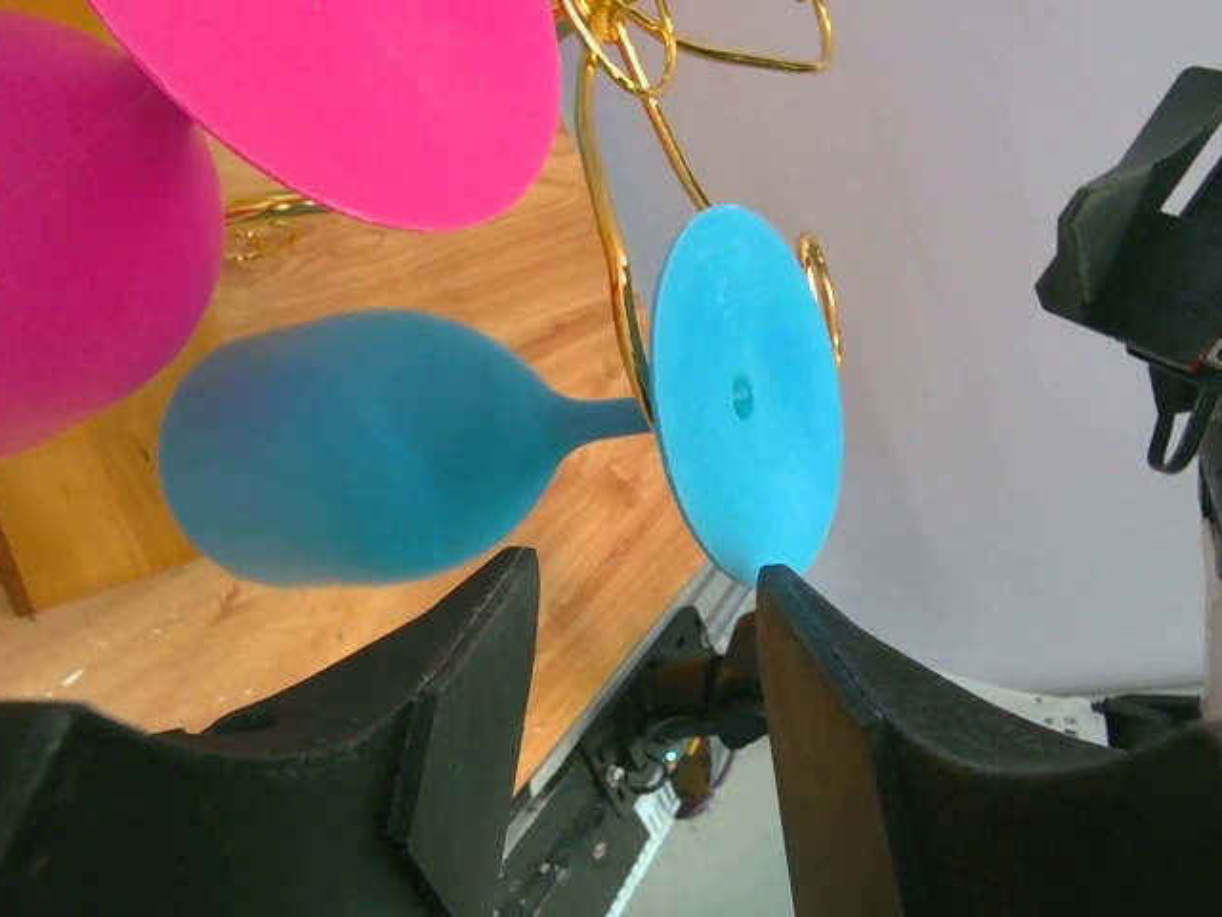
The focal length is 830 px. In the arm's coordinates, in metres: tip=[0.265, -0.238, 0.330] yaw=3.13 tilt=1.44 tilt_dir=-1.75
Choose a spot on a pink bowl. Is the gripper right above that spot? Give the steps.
Pink bowl: at (21, 195)
Where the gripper would land: (642, 569)
Offset right in the image ≈ -0.098 m
Offset up in the image ≈ 0.043 m
Image right, in the arm's axes = (cos(yaw), sin(yaw)) = (cos(3.13), sin(3.13)) = (-1.000, 0.012)
Image up, in the arm's axes = (-sin(yaw), cos(yaw)) = (-0.012, -1.000)
Move = offset right × image right + offset up × image up = -0.098 × (-1.000, 0.012) + 0.043 × (-0.012, -1.000) = (0.097, -0.044) m
Target = tip + move = (0.265, -0.238) + (0.097, -0.044) = (0.362, -0.282) m
Length of the move = √(0.097² + (-0.044)²) = 0.107 m
Lined up (within 0.02 m)? 0.107 ≥ 0.02, so no
